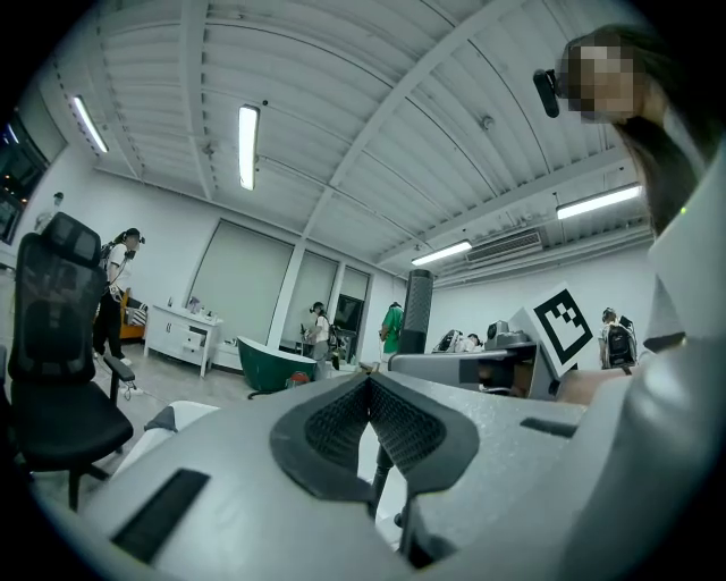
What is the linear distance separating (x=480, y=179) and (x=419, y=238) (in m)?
1.333

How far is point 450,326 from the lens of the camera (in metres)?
3.797

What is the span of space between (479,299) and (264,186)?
15.242ft

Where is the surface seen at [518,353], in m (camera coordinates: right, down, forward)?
(0.141, 0.061, 0.122)

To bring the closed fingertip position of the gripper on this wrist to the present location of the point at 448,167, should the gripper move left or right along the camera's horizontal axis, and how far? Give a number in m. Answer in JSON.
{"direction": "right", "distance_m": 0.955}

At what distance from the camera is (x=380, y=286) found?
4.338 m

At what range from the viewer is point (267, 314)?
3.005 metres

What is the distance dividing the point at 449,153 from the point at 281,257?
329.2cm

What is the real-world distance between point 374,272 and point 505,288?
294.3 centimetres

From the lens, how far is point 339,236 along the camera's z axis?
3584 millimetres

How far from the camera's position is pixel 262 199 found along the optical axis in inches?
105.20

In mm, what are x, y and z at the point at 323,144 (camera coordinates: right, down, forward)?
(-476, -1644, 1635)

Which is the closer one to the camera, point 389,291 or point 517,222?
point 517,222

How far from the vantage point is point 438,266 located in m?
3.971

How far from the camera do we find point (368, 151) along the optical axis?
5.467 ft

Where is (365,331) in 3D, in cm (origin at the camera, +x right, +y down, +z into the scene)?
(1.7, 104.2, 389.9)

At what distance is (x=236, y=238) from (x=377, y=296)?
10.979 ft

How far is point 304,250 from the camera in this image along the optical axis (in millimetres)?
3524

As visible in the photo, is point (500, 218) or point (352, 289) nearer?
point (500, 218)

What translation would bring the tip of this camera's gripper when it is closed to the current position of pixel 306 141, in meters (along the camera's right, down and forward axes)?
(-0.683, -1.744, 1.485)

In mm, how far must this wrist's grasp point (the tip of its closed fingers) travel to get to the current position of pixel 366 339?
3933

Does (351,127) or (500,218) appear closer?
(351,127)

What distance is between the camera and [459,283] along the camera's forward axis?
3824 mm

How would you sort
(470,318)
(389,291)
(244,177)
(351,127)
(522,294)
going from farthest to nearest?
(389,291) > (470,318) > (522,294) > (244,177) > (351,127)

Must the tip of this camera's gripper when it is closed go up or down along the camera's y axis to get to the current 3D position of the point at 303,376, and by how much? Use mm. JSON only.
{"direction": "down", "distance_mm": 1105}

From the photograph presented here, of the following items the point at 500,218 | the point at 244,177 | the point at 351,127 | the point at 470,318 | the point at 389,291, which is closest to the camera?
the point at 351,127

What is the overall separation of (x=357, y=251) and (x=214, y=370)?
11.982ft
